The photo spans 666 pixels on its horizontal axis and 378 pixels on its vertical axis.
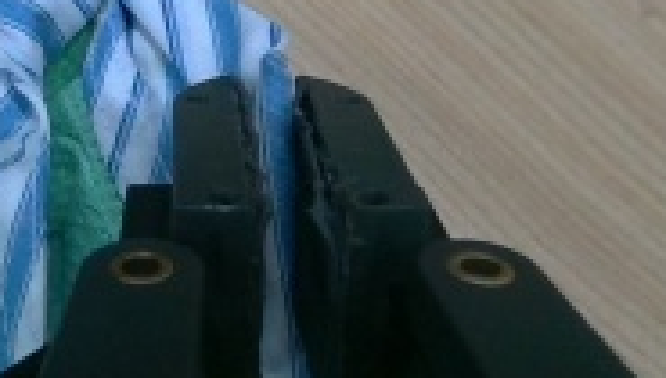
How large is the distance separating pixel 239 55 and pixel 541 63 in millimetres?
91

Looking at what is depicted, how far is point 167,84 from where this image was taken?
0.093 meters

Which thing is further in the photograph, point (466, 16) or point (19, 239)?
point (466, 16)

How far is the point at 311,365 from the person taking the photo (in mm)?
85

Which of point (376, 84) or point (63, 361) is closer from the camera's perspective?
point (63, 361)

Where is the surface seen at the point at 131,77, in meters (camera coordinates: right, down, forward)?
(-0.025, -0.014, 0.093)

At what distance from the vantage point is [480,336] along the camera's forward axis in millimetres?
65

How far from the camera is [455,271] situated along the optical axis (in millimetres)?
73

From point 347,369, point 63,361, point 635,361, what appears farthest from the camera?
point 635,361

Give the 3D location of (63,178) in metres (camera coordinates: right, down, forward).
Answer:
(-0.035, -0.001, 0.099)

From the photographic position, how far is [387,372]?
80 mm

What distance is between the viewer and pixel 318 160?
0.274 feet

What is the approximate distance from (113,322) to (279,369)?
0.029m

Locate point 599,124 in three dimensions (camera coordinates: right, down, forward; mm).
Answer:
(50, -13, 161)

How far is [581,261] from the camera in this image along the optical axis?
152 mm

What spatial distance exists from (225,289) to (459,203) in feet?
0.278

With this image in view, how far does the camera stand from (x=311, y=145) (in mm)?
86

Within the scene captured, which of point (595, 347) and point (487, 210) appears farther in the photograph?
point (487, 210)

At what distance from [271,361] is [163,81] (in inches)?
1.37

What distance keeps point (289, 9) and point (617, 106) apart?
66 mm

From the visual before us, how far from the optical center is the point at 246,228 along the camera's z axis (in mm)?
72

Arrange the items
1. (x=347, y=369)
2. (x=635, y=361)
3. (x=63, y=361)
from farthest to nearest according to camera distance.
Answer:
(x=635, y=361) > (x=347, y=369) > (x=63, y=361)
